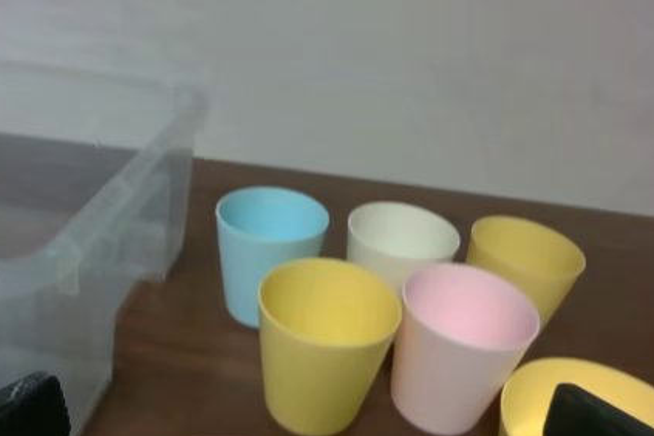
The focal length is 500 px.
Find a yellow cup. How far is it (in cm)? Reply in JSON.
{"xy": [328, 303], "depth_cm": 29.6}
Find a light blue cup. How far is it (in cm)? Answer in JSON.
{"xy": [274, 218], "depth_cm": 36.8}
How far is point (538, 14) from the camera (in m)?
0.508
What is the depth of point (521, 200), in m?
0.610
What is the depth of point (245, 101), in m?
0.571
